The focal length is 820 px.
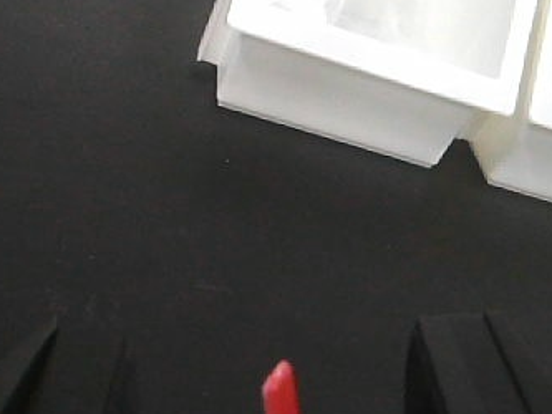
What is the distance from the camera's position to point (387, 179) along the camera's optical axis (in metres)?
0.431

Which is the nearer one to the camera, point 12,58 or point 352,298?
point 352,298

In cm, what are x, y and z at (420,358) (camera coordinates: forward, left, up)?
(10.6, -1.8, -1.9)

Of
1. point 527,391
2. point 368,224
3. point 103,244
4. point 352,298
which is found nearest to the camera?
point 527,391

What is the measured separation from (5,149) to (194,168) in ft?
0.274

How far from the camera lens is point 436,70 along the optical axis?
402mm

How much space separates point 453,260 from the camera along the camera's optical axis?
15.56 inches

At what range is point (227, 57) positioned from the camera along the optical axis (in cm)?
42.0

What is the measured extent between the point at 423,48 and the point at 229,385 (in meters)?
0.296

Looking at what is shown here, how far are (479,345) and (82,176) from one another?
26.5 cm

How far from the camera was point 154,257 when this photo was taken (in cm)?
32.1

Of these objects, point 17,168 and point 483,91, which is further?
point 483,91

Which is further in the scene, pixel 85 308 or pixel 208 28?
pixel 208 28

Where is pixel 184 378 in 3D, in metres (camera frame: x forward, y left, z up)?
(0.279, 0.031, -0.058)

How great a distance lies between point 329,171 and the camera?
0.417m

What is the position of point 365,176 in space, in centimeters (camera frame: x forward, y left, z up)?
(42.6, -4.7, 1.6)

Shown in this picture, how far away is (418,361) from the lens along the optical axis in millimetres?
107

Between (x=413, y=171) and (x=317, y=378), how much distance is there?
0.587ft

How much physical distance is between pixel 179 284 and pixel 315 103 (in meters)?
0.148

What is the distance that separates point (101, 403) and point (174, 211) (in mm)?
256

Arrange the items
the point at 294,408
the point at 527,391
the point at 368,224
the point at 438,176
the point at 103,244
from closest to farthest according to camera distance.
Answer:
1. the point at 527,391
2. the point at 294,408
3. the point at 103,244
4. the point at 368,224
5. the point at 438,176

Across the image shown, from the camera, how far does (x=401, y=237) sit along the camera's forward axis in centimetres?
39.5

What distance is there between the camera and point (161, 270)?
316 mm
